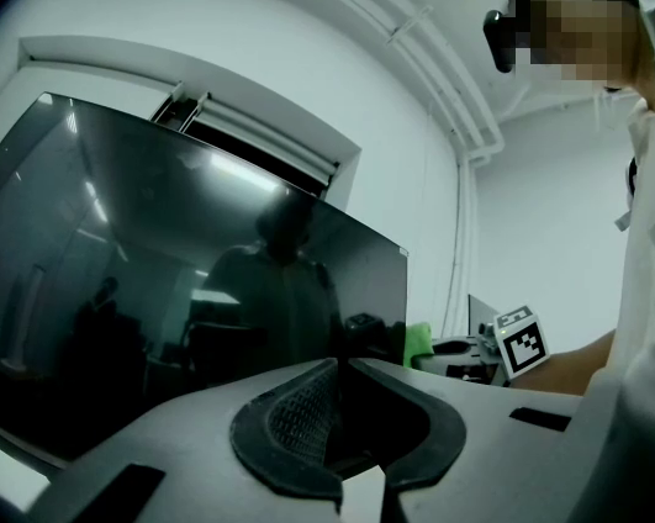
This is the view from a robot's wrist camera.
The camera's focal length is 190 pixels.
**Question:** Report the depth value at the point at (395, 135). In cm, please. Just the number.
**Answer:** 94.3

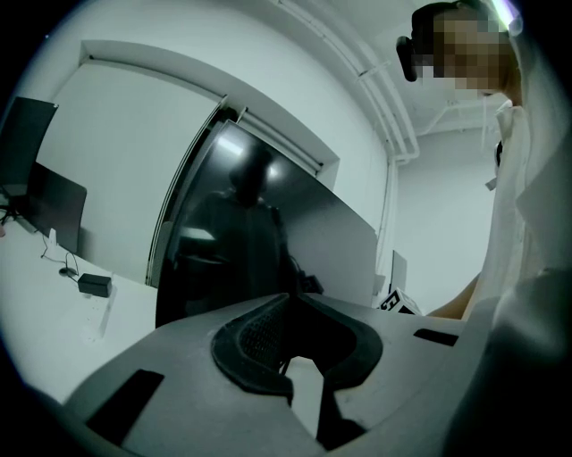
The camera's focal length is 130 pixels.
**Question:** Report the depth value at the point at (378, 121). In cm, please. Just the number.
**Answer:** 128.6

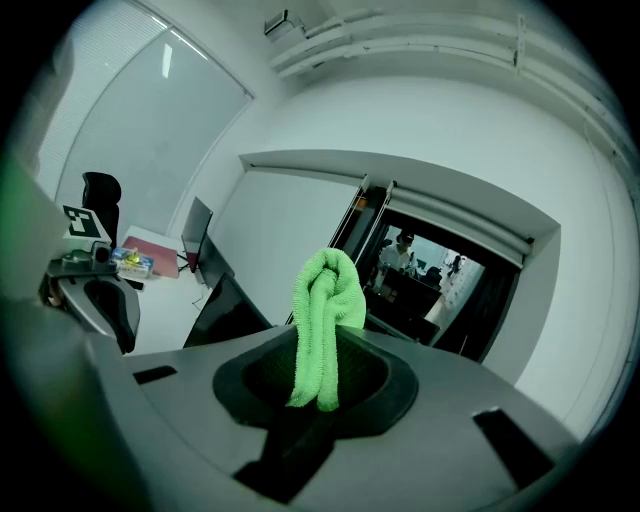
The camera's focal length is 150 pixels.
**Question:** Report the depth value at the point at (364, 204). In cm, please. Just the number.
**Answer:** 77.8

